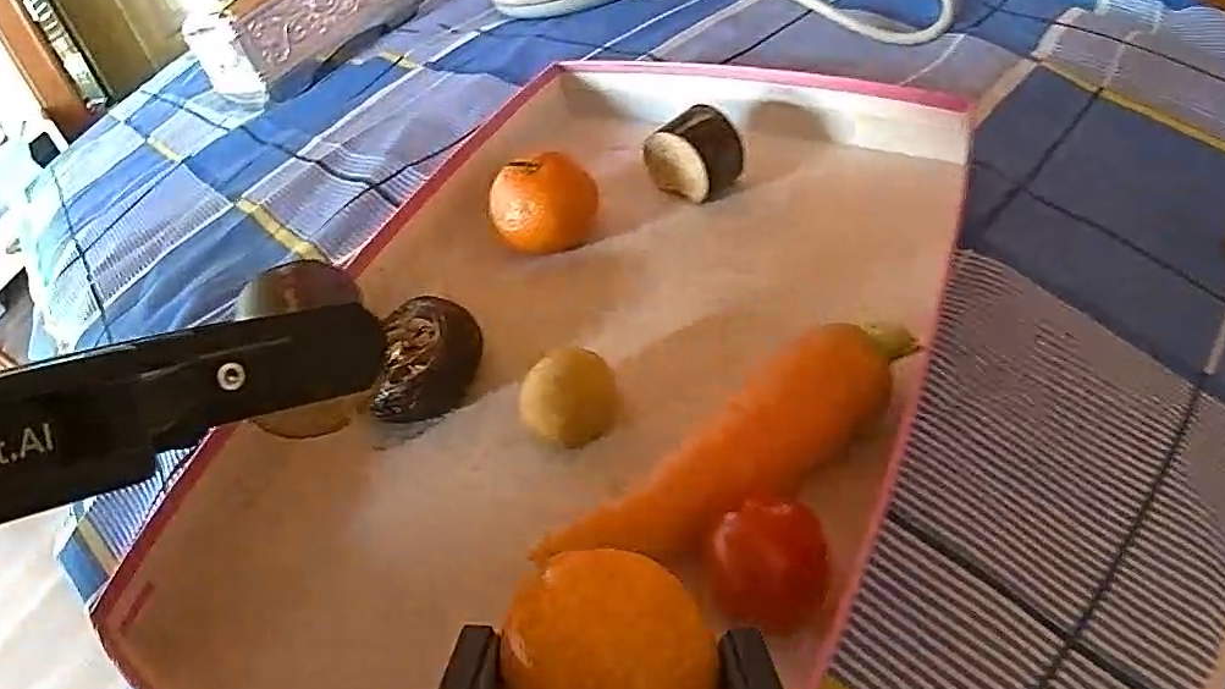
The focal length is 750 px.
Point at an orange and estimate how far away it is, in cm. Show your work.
Pixel: (607, 649)
Edge pixels: (504, 682), (716, 659)
Span in pixels = √((716 - 504)² + (682 - 659)²) = 213 px
Real span ≈ 3.2 cm
Distance = focal length × real span / span in pixels = 750 × 3.2 / 213 = 11.3 cm
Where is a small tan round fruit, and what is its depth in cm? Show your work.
Pixel: (566, 401)
Edge pixels: (568, 348), (568, 447)
Span in pixels = 447 - 348 = 99 px
Real span ≈ 2.7 cm
Distance = focal length × real span / span in pixels = 750 × 2.7 / 99 = 20.5 cm
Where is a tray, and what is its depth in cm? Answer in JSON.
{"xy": [294, 594], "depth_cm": 20.6}
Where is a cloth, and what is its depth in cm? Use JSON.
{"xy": [1136, 599], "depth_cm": 15.2}
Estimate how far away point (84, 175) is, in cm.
60.1
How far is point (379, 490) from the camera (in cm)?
22.3
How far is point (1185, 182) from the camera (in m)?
0.232
